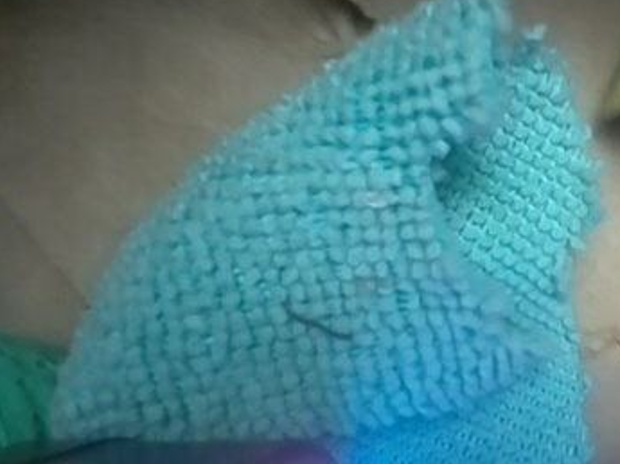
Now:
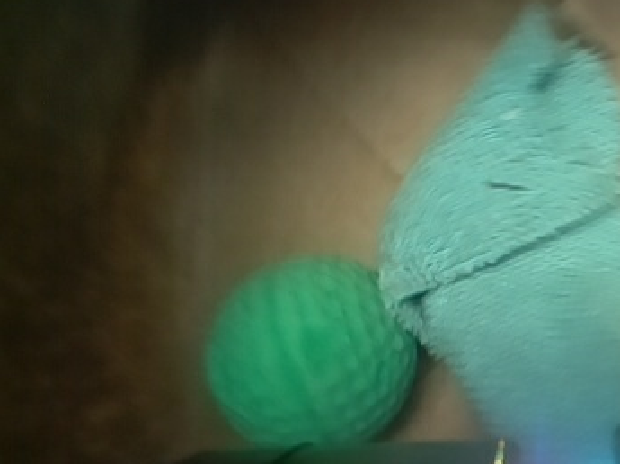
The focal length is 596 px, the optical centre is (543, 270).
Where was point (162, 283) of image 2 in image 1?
out of view
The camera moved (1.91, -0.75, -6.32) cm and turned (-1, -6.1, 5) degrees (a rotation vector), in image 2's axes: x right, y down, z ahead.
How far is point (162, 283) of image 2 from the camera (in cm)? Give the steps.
Match in image 1: out of view, so can't triangulate
Depth by eye ≈ 14.3 cm
